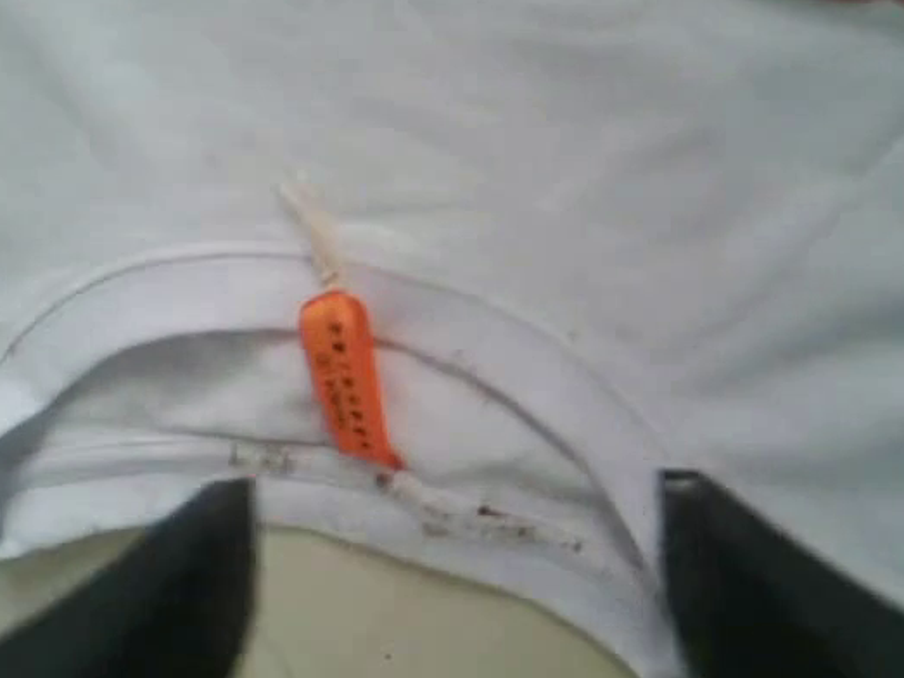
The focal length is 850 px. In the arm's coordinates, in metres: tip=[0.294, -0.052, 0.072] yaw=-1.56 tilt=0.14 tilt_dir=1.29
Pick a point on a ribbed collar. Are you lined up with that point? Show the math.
Ribbed collar: at (484, 324)
Going straight down, the gripper lands at: (502, 327)
Error right in the image ~ -0.004 m
Error up in the image ~ 0.001 m
Image right, in the arm's axes = (cos(yaw), sin(yaw)) = (cos(-1.56), sin(-1.56)) = (0.011, -1.000)
Image up, in the arm's axes = (-sin(yaw), cos(yaw)) = (1.000, 0.011)
Move = error right * image right + error up * image up = -0.004 * (0.011, -1.000) + 0.001 * (1.000, 0.011) = (0.001, 0.004) m
New position = tip + move = (0.294, -0.052) + (0.001, 0.004) = (0.295, -0.048) m
Length of the move = sqrt(0.001**2 + 0.004**2) = 0.004 m
Lined up (within 0.02 m)? 0.004 < 0.02, so yes
